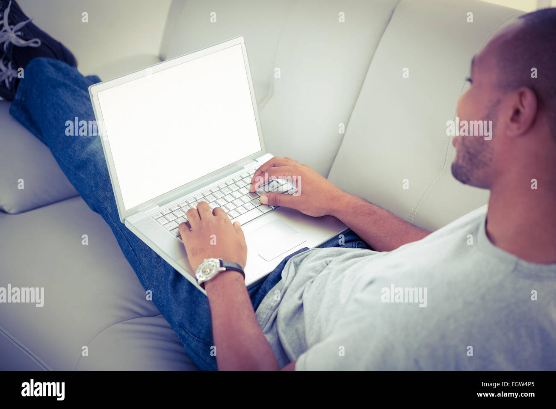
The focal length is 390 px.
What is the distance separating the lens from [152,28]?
227 centimetres

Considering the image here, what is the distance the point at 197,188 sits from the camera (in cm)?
108

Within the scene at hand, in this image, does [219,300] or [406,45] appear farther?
[406,45]

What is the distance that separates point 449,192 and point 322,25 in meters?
0.69

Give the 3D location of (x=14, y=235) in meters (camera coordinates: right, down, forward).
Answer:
(-0.77, 0.09, 1.14)

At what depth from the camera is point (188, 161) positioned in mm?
1031

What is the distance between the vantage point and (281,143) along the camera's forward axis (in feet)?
4.66

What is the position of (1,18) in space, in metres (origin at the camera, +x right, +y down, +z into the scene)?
(-1.12, -0.75, 1.58)

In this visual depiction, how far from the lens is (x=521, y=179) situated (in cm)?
52

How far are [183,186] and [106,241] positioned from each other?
338 mm

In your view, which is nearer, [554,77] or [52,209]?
[554,77]

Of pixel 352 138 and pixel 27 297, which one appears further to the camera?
pixel 352 138

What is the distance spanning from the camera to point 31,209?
1.27m

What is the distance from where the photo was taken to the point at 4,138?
1.31 metres

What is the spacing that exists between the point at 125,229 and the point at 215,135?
35cm

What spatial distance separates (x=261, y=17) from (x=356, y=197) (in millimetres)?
829

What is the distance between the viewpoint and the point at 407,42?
3.61 ft

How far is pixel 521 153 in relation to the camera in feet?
1.71

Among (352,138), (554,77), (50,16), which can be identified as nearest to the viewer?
(554,77)

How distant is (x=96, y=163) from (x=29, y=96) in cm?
49

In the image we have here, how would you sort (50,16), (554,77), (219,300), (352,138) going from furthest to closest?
1. (50,16)
2. (352,138)
3. (219,300)
4. (554,77)

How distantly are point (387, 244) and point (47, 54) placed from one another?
1502mm

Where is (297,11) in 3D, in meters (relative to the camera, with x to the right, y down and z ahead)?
(0.07, -0.67, 1.35)
